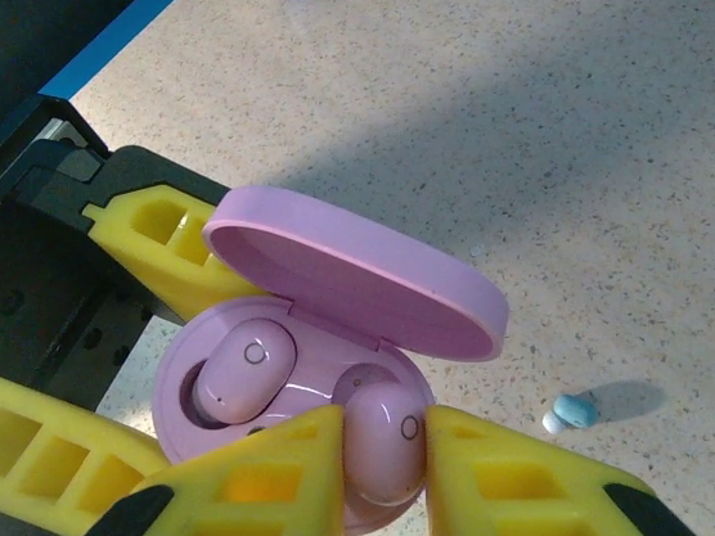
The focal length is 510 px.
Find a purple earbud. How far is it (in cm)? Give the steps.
Location: (256, 352)
Edges: (209, 418), (282, 326)
Size in the image = √((282 - 209)² + (418 - 326)²) = 117 px
Real size ≈ 2.2 cm
Distance from the camera = focal length × real size / size in the image = 510 × 2.2 / 117 = 9.6 cm
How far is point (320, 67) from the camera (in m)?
0.441
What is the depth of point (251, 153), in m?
0.426
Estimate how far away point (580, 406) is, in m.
0.265
